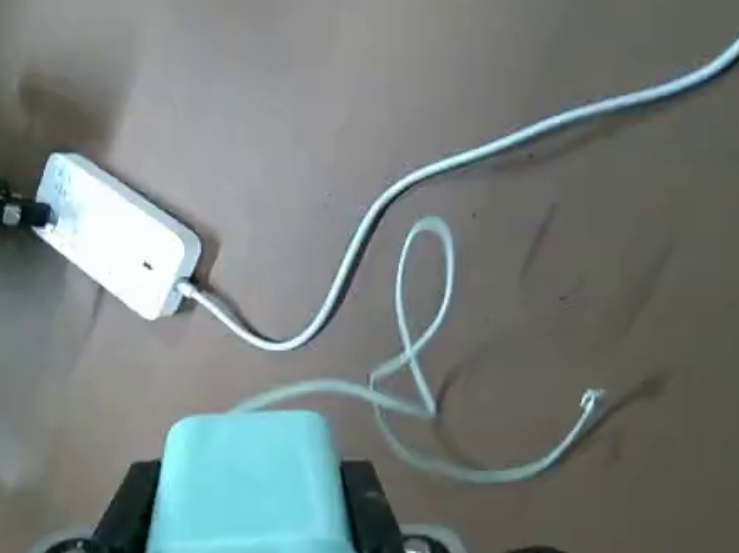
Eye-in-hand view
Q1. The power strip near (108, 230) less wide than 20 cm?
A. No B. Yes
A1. B.

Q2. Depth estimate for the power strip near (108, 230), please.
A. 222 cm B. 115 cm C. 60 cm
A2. C.

